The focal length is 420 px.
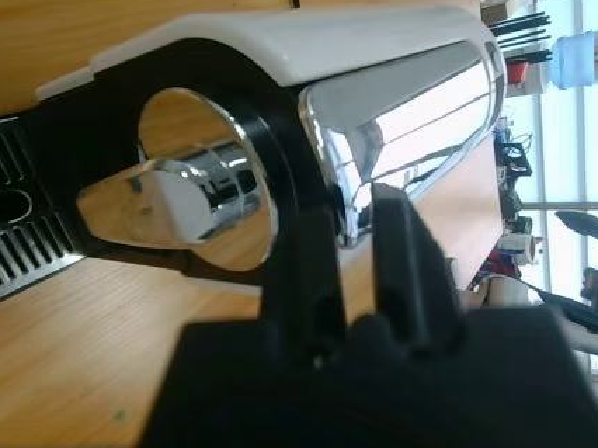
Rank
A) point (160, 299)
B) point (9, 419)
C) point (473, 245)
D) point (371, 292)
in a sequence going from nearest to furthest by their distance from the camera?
point (9, 419) → point (160, 299) → point (371, 292) → point (473, 245)

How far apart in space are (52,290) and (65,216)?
0.190 ft

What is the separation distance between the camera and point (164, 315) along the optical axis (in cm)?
33.6

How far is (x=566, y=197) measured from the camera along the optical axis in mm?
2932

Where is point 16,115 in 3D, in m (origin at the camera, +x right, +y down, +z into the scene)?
(-0.149, -0.057, 0.240)

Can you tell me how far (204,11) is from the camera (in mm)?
360

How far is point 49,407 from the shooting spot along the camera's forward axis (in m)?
0.279

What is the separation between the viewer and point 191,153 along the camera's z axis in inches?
5.21

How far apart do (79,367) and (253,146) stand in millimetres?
236

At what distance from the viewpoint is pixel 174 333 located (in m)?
0.343

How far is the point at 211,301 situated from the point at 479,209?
755 millimetres

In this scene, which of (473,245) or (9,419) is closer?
(9,419)

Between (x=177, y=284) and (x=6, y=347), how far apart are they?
112mm

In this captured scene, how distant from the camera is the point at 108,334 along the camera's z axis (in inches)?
11.99

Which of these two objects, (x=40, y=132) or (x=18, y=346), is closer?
(x=40, y=132)

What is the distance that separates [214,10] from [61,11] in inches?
4.87

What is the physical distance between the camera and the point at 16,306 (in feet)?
0.867

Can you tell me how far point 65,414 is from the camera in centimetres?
28.6

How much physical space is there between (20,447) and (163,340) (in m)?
0.102

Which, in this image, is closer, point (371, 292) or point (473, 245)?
point (371, 292)

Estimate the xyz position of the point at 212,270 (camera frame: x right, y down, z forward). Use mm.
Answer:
(-35, 19, 179)

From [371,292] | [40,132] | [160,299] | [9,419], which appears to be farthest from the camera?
[371,292]

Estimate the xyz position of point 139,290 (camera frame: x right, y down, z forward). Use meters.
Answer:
(-0.114, 0.048, 0.321)
